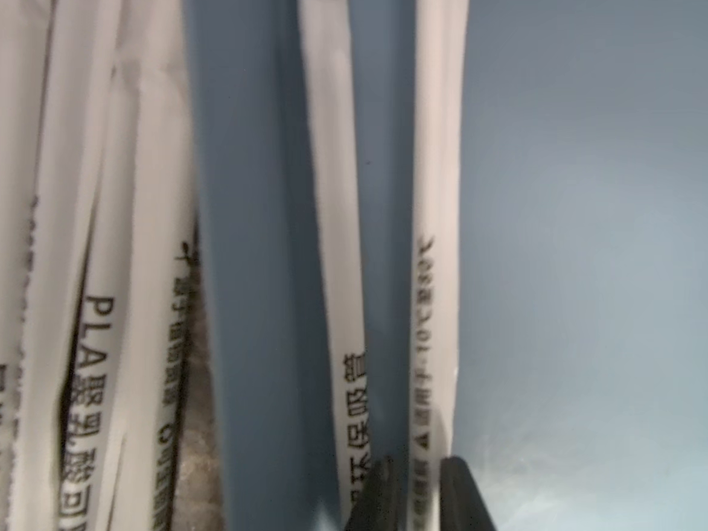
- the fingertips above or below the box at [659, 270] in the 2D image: below
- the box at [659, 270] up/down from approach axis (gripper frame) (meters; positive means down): -0.037
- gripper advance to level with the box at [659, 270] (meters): 0.026
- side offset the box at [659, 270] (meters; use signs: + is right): 0.062
